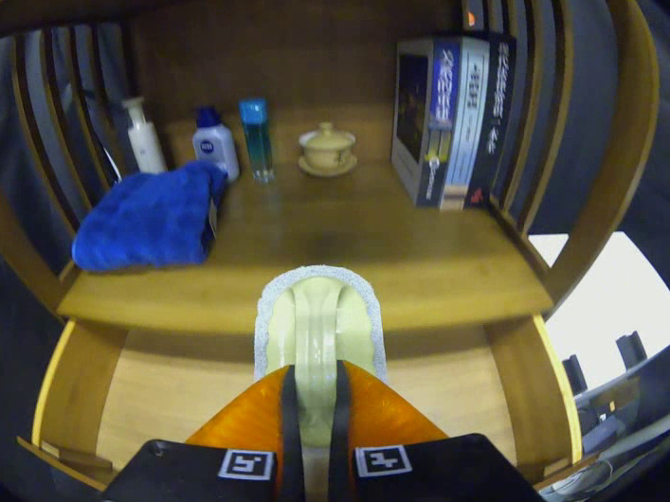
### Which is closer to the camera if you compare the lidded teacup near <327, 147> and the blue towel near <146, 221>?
blue towel

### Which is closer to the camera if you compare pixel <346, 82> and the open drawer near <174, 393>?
open drawer near <174, 393>

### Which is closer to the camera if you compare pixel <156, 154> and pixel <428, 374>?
pixel <428, 374>

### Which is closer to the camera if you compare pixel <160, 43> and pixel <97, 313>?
pixel <97, 313>

